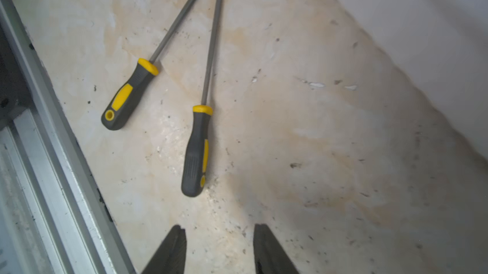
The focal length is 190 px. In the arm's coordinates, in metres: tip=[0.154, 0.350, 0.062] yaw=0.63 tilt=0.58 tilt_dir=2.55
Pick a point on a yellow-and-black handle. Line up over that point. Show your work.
Yellow-and-black handle: at (125, 100)
Where the gripper would land: (236, 194)
Offset right in the picture ≈ -0.087 m
Offset up in the picture ≈ 0.065 m
Picture right, in the arm's axes = (cos(yaw), sin(yaw)) = (cos(0.63), sin(0.63)) = (0.808, 0.589)
Picture up, in the arm's axes = (-sin(yaw), cos(yaw)) = (-0.589, 0.808)
Move = offset right × picture right + offset up × picture up = -0.087 × (0.808, 0.589) + 0.065 × (-0.589, 0.808) = (-0.109, 0.001) m
Goal = tip + move = (0.154, 0.350) + (-0.109, 0.001) = (0.045, 0.351) m
Length of the move = √((-0.109)² + 0.001²) = 0.109 m
Already lined up (within 0.02 m)? 0.109 ≥ 0.02, so no
